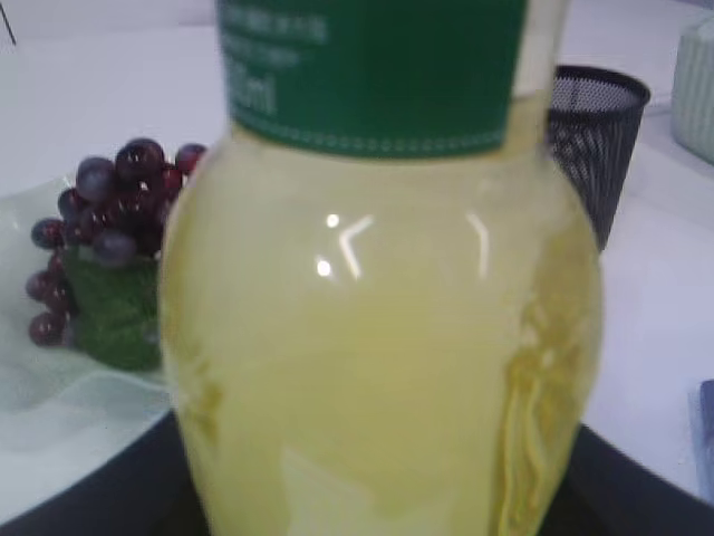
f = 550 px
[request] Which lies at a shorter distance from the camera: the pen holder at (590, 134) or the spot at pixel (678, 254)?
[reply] pen holder at (590, 134)
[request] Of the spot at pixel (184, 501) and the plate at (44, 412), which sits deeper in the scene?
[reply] plate at (44, 412)
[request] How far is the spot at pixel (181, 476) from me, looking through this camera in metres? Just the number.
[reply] 0.074
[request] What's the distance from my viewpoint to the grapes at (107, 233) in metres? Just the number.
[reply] 0.248
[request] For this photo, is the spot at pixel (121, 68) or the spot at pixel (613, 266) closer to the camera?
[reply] spot at pixel (613, 266)
